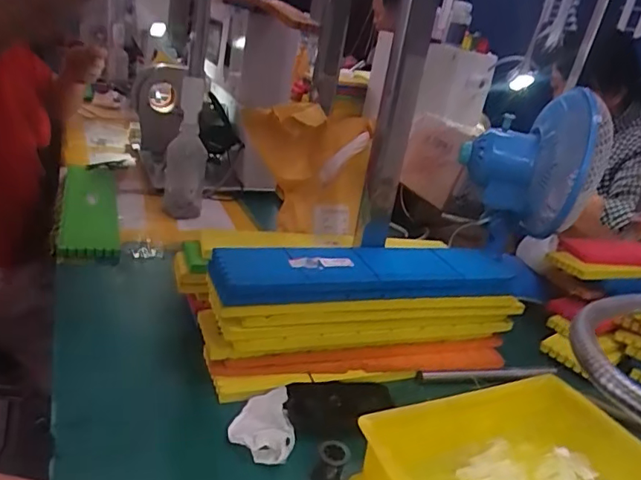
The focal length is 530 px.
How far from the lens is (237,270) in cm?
50.4

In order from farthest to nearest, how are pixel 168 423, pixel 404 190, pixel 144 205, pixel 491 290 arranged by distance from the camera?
pixel 404 190, pixel 144 205, pixel 491 290, pixel 168 423

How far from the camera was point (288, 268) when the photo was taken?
0.533 meters

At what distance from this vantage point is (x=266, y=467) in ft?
1.494

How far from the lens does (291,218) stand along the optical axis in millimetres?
783

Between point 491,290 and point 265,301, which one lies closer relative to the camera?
point 265,301

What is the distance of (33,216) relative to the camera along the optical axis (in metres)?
1.066

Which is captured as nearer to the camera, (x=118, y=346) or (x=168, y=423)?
(x=168, y=423)

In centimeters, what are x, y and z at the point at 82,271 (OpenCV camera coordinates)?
(-31.3, 4.2, 69.5)

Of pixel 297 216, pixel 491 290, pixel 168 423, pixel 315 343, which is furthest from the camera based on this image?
pixel 297 216

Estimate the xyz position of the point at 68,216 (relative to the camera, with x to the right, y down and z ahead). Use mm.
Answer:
(-408, -38, 858)

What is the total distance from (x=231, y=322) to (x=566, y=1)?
0.904m

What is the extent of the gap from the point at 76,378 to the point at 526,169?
61.2 cm

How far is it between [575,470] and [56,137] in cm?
114.5

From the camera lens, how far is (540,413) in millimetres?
516

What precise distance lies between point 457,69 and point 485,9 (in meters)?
0.168

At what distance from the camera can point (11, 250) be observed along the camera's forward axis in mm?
1105

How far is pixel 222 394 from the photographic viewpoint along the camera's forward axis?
0.518m

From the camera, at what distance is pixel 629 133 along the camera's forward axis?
1.232 m

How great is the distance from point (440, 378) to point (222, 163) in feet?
2.362

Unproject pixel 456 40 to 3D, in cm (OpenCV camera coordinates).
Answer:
(30.2, -44.2, 117.0)

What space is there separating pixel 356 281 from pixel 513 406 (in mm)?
191

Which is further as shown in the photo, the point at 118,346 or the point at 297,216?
the point at 297,216
